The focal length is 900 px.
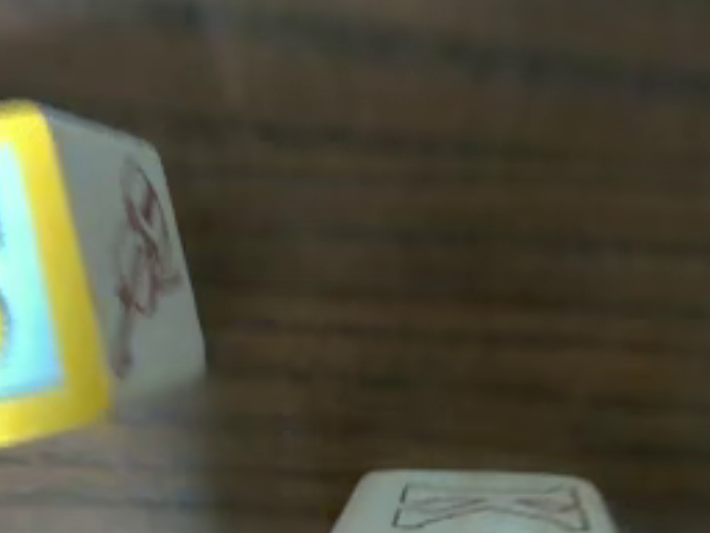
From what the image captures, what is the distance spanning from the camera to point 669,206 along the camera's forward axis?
10.7 centimetres

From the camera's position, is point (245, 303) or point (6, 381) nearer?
point (6, 381)

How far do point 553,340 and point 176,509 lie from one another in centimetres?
5.2

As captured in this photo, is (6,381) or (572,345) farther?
(572,345)

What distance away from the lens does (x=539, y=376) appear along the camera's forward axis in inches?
4.31

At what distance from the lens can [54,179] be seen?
3.39 inches

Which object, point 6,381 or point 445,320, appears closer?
point 6,381

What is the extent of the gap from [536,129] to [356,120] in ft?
0.073

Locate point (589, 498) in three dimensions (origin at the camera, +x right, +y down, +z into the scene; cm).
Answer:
(2.7, 2.7, 10.1)

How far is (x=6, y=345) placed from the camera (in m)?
0.087

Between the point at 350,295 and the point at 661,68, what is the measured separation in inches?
1.86

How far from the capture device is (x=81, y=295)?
86 millimetres

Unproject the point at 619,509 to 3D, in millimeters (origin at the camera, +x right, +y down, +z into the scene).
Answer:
(33, 30, 108)

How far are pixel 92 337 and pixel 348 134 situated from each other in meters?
0.042

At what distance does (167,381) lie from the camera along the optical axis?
101 mm

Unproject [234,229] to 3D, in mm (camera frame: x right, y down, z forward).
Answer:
(-15, -5, 115)

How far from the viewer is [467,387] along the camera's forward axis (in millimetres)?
111

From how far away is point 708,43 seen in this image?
0.349 feet

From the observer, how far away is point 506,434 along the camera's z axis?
11.0cm

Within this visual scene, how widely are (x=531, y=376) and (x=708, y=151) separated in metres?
0.035

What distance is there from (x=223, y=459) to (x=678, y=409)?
5.7cm
